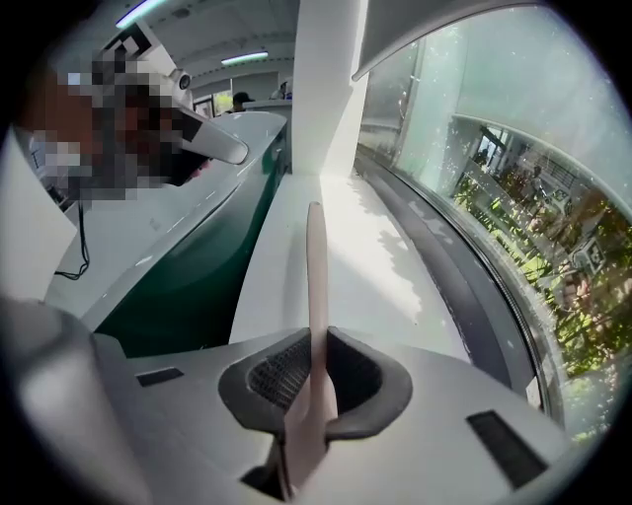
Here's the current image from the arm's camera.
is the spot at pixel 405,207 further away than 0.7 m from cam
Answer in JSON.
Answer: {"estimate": false}
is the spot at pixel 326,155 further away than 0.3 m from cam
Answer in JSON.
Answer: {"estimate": true}
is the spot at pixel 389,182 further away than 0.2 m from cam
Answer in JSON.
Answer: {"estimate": true}
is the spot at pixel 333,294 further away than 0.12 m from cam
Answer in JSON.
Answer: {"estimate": true}
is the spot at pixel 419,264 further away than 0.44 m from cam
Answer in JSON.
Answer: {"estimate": false}
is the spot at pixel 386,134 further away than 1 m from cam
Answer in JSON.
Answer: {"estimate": false}
